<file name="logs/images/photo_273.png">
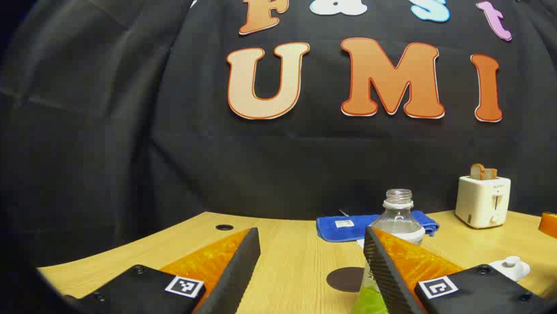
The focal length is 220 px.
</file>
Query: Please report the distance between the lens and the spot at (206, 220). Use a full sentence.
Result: Relative to the camera, the spot at (206, 220) sits at a depth of 67.5 centimetres.
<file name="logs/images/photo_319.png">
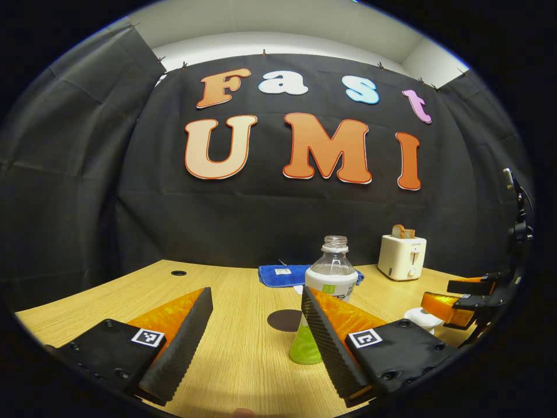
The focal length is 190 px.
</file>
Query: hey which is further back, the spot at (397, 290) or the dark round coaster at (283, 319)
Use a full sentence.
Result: For the spot at (397, 290) versus the dark round coaster at (283, 319), the deeper object is the spot at (397, 290).
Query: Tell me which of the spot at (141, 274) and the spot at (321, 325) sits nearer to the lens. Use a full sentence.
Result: Measured from the camera, the closer of the spot at (141, 274) and the spot at (321, 325) is the spot at (321, 325).
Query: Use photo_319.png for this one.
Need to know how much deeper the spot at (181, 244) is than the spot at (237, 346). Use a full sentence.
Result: The depth offset of the spot at (181, 244) relative to the spot at (237, 346) is 43.2 centimetres.
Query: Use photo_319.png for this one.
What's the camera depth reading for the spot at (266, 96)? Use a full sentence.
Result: Seen from the camera, the spot at (266, 96) lies at a depth of 68.2 centimetres.
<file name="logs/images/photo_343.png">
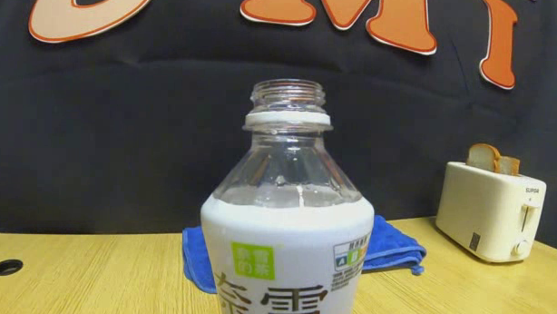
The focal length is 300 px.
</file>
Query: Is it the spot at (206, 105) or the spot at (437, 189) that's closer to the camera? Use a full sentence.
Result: Comparing the spot at (206, 105) with the spot at (437, 189), the nearer to the camera is the spot at (206, 105).
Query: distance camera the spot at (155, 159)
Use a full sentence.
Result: The distance between the lens and the spot at (155, 159) is 15.6 centimetres.
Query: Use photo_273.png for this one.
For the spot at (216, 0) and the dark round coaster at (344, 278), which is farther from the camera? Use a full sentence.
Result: Of the spot at (216, 0) and the dark round coaster at (344, 278), the one with the larger depth is the spot at (216, 0).
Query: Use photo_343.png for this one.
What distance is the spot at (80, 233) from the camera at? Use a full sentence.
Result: The camera sees the spot at (80, 233) at a depth of 14.9 centimetres.
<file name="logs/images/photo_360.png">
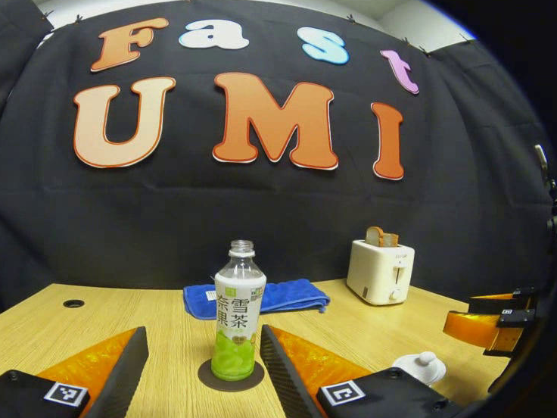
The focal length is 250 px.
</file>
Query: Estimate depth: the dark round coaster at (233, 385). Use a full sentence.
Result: The distance between the lens and the dark round coaster at (233, 385) is 8.5 centimetres.
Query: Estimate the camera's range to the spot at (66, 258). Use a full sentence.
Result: The distance between the lens and the spot at (66, 258) is 16.6 centimetres.
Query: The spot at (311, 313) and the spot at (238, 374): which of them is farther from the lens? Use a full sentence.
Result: Depth comparison of the spot at (311, 313) and the spot at (238, 374): the farther is the spot at (311, 313).
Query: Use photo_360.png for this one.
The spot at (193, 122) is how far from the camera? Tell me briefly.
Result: The depth of the spot at (193, 122) is 21.4 centimetres.
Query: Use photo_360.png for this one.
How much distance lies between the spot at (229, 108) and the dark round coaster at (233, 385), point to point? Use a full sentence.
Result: The real-world distance between the spot at (229, 108) and the dark round coaster at (233, 385) is approximately 25.6 centimetres.
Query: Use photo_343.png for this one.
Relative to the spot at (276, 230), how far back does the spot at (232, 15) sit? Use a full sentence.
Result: The distance from the camera to the spot at (232, 15) exceeds that to the spot at (276, 230) by 11.3 centimetres.
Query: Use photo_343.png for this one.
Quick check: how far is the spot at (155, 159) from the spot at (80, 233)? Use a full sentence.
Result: The spot at (155, 159) and the spot at (80, 233) are 7.7 centimetres apart.
